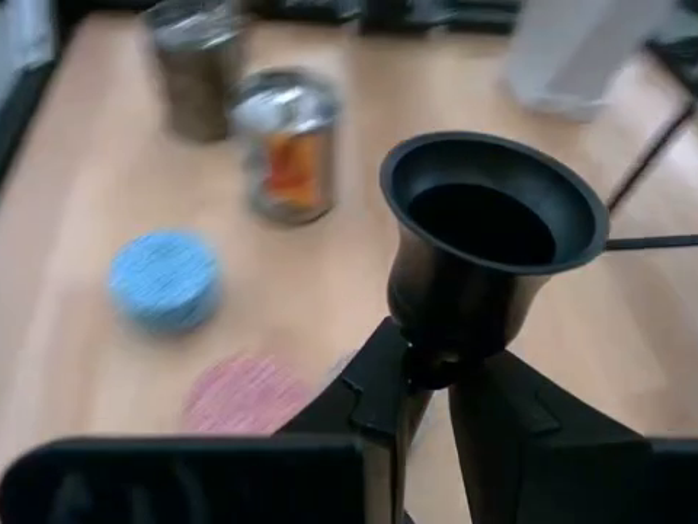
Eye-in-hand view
Does the camera see the candle stick holder @ (x=489, y=232) at a greater distance than pixel (x=119, y=428)?
no

Does the camera see pixel (x=339, y=406) at a greater distance than pixel (x=37, y=41)?
no

Does the camera see pixel (x=477, y=57) at a greater distance than pixel (x=522, y=60)?
yes

Does the camera see pixel (x=509, y=56) at a greater distance than pixel (x=416, y=393)?
yes

Distance between the candle stick holder @ (x=489, y=232) and pixel (x=509, y=56) please
Report lengths in cm.
49.1 cm

